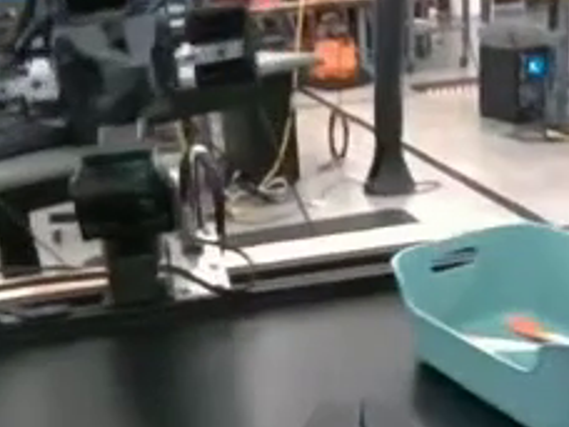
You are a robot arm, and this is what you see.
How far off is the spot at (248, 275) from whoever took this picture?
78.8 centimeters.
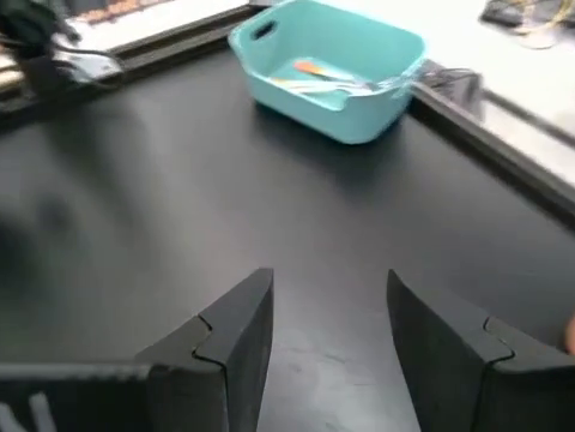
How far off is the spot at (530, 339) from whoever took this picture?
6.6 centimeters.
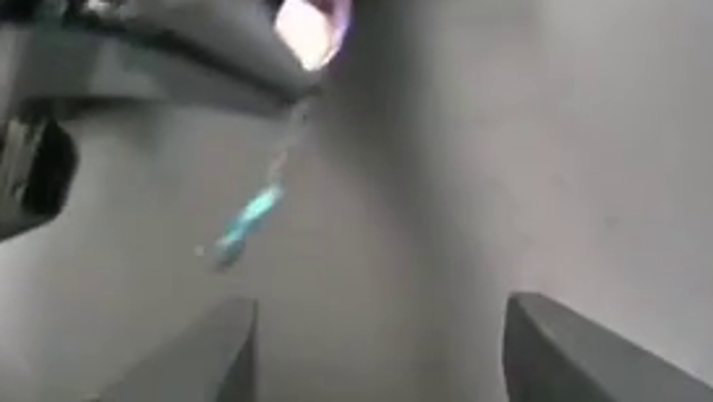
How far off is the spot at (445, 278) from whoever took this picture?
32.4 centimeters.
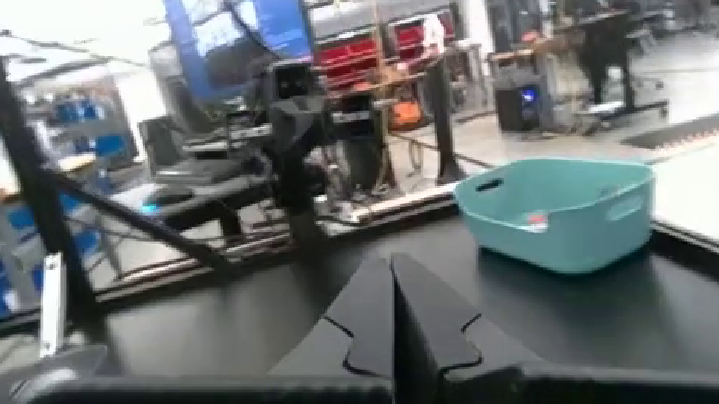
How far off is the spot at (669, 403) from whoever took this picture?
3.6 centimeters.
